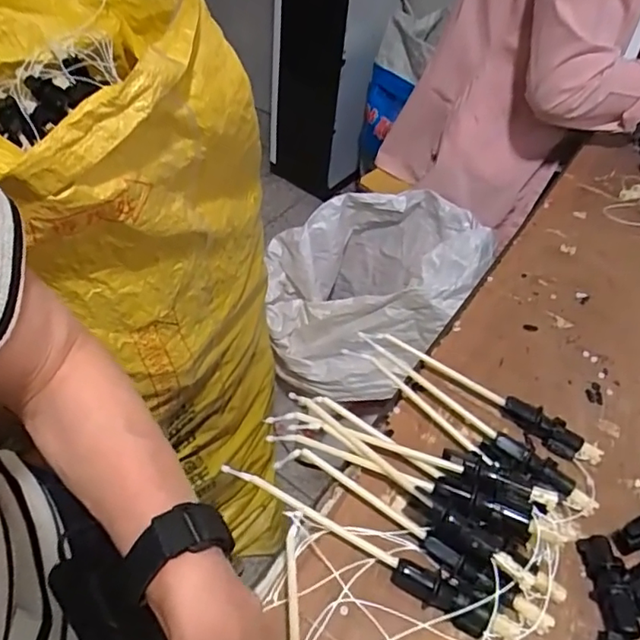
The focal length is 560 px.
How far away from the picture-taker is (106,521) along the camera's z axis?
30.6 centimetres

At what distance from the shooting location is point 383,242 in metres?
1.023

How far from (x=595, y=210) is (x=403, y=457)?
1.519 ft

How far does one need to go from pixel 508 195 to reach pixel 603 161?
5.41 inches

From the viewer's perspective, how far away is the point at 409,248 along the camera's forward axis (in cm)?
99.6

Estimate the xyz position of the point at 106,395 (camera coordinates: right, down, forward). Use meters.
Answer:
(-0.122, 0.043, 0.319)

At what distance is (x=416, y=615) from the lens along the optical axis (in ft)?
1.270

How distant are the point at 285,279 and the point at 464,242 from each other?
0.317 meters

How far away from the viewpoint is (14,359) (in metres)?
0.284

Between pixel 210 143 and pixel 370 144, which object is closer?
pixel 210 143

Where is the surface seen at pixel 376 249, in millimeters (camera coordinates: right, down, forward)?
(104, -132, 1040)

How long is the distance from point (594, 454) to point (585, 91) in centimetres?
47.4

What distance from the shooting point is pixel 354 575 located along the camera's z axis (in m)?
0.398

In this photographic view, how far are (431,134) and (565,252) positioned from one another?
405 mm

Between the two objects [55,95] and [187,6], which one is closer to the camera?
[187,6]

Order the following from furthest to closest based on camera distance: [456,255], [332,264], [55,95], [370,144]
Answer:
1. [370,144]
2. [332,264]
3. [456,255]
4. [55,95]

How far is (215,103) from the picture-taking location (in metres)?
0.438

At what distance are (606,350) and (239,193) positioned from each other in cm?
40.5

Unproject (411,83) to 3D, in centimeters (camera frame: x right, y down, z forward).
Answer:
(21.1, -54.8, 128.5)

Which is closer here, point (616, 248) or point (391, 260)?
point (616, 248)

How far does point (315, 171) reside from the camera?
1702 millimetres

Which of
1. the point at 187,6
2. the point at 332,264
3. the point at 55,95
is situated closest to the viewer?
the point at 187,6

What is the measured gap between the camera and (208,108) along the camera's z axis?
1.412ft
